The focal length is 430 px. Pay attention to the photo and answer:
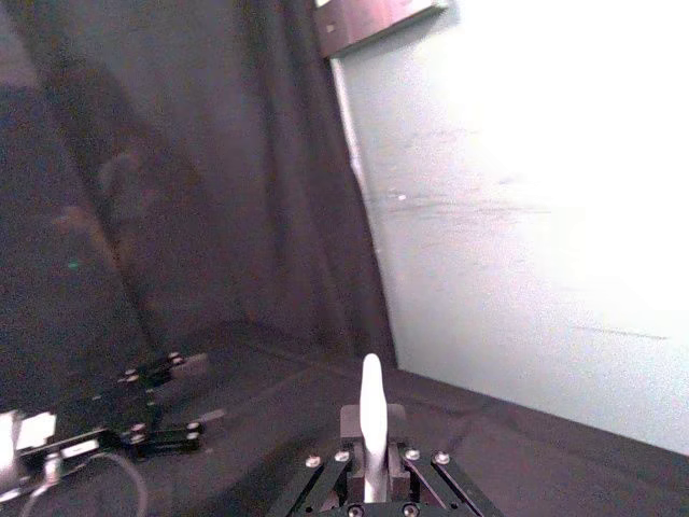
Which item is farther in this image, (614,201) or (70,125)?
(70,125)

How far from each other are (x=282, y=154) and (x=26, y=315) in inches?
20.60

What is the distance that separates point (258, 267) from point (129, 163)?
0.309 meters

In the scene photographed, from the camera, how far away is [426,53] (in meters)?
0.717

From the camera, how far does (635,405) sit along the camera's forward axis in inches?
25.89

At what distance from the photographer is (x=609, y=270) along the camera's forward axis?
623mm

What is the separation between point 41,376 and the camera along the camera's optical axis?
70.7 centimetres

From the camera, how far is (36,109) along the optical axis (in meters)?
0.648

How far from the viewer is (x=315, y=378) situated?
58.4cm

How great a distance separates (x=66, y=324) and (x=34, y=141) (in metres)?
0.302

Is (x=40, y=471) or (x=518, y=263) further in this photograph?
(x=518, y=263)

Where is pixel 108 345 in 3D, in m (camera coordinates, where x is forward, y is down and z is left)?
(0.760, 0.156, 0.426)

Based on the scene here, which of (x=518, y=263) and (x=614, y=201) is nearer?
(x=614, y=201)

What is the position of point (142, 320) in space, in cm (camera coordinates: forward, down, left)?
(79.5, 11.6, 37.9)

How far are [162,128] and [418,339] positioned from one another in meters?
0.670

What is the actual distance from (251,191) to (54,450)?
1.944 ft

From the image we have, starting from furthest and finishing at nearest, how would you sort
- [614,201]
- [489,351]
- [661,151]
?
1. [489,351]
2. [614,201]
3. [661,151]

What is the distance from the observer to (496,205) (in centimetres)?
71.6

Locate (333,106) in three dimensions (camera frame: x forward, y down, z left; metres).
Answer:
(0.860, -0.311, 0.022)

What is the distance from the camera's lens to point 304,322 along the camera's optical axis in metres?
0.939

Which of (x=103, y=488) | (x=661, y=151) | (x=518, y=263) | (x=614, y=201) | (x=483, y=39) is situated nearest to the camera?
(x=103, y=488)

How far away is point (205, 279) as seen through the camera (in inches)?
33.36

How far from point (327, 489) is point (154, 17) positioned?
83.9cm
